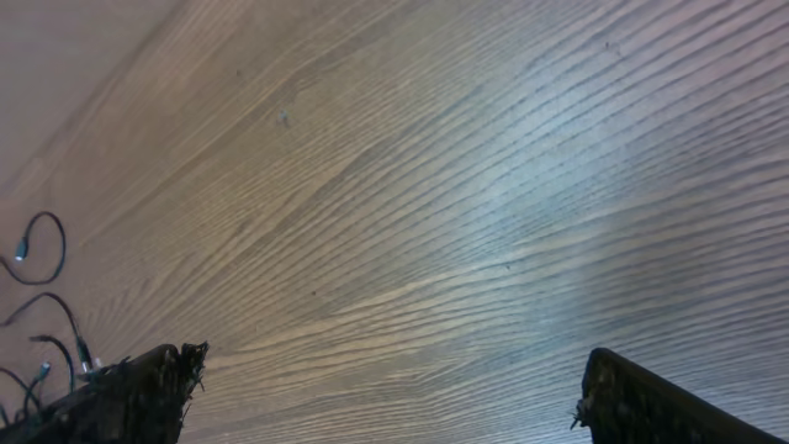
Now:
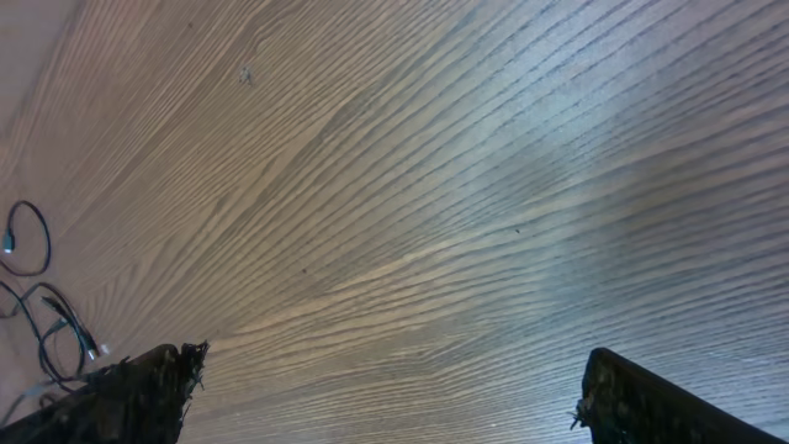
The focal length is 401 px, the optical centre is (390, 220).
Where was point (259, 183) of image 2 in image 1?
[281, 211]
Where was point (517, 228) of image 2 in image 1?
[507, 265]
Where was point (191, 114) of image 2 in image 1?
[227, 146]
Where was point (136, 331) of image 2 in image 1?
[136, 345]
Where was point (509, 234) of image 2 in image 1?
[501, 270]
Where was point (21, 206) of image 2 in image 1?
[43, 216]
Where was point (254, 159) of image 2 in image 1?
[280, 190]
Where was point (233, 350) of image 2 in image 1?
[232, 368]
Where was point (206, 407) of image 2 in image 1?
[196, 426]
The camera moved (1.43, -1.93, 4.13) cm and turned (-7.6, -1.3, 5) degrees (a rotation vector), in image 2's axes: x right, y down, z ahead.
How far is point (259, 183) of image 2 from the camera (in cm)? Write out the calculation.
Match in image 1: (281, 211)
Lens distortion: small
Corrected for the turn = (281, 211) rotated by (7.6, 1.3, -5) degrees = (287, 167)
Parallax in x = 287 - 259 = 28 px
Pixels from centre = 287 - 390 = -103 px
Depth = (focal length * move right - pixels from centre * move ahead) / parallax = (401 * 1.43 - (-103) * 4.13) / 28 = (573.43 - (-425.39)) / 28 = 998.82 / 28 = 35.7 cm
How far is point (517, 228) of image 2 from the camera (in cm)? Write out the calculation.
Match in image 1: (507, 265)
Lens distortion: small
Corrected for the turn = (507, 265) rotated by (7.6, 1.3, -5) degrees = (518, 201)
Parallax in y = 201 - 228 = -27 px
Pixels from centre = 201 - 220 = -19 px
Depth = (focal length * move down - pixels from centre * move ahead) / parallax = (401 * (-1.93) - (-19) * 4.13) / (-27) = (-773.93 - (-78.47)) / (-27) = -695.46 / (-27) = 25.8 cm
